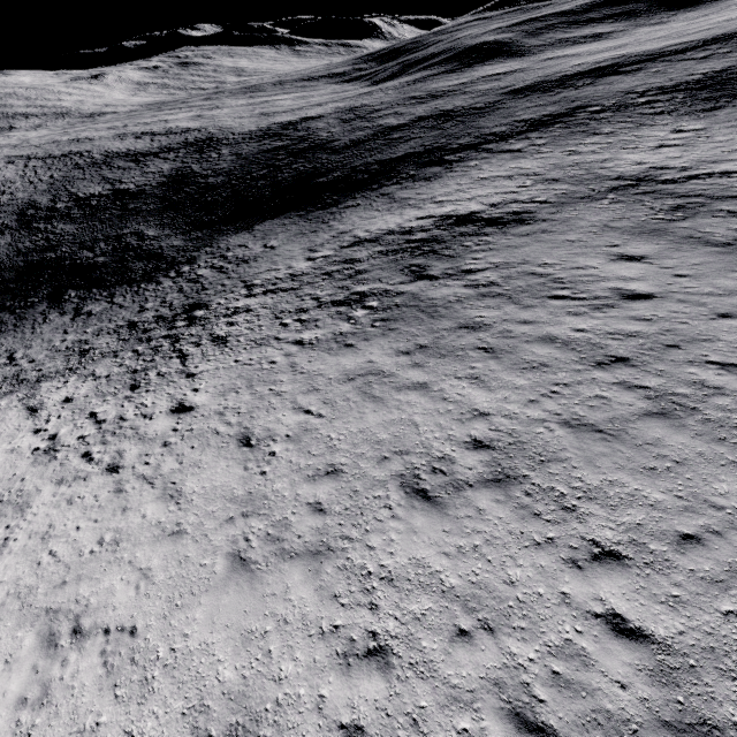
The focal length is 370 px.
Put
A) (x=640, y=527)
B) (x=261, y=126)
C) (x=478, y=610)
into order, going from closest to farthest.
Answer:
(x=478, y=610) → (x=640, y=527) → (x=261, y=126)

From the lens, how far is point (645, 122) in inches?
1072

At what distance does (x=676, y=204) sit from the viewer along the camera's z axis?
54.4 feet

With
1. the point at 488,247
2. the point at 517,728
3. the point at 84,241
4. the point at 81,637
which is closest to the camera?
the point at 517,728

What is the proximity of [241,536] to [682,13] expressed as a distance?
394 ft

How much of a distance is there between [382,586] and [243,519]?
4.02 m

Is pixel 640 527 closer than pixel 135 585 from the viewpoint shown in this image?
Yes

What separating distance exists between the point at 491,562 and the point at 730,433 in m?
5.69

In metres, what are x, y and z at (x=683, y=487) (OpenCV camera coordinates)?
(5.89, 2.23, 6.89)

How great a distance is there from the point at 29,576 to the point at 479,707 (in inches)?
434

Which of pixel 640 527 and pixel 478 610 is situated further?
pixel 640 527

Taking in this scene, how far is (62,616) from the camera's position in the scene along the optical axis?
8.07 m

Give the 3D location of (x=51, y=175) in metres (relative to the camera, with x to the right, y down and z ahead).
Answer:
(-55.42, -33.70, 64.38)

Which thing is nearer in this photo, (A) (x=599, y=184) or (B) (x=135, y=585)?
(B) (x=135, y=585)

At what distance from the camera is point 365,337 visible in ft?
49.6

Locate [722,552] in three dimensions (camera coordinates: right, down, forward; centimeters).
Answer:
(568, 294, 591)

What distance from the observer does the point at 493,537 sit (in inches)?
277

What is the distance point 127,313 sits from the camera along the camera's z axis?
30.4m

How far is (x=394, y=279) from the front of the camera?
19141mm

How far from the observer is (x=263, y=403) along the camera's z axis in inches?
526

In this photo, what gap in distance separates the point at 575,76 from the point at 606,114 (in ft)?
59.8

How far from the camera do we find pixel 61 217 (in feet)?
171

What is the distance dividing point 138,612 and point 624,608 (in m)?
9.04
